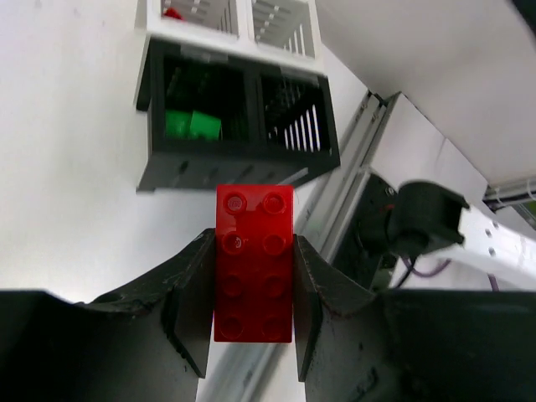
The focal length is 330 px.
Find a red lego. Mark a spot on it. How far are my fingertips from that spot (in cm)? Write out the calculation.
Where the fingertips would meet: at (254, 240), depth ≈ 14.9 cm
Red lego: at (254, 213), depth ≈ 13.4 cm
Ahead = object depth - fingertip depth = 13.4 - 14.9 = -1.5 cm
Right of the fingertips ≈ 0.0 cm
Down from the fingertips ≈ -1.3 cm
Total distance = sqrt(ahead^2 + right^2 + down^2) = sqrt((-1.5)^2 + 0.0^2 + (-1.3)^2) = 2.0 cm
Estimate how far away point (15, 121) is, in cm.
33.0
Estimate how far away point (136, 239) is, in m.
0.36
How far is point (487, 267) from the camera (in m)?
0.39
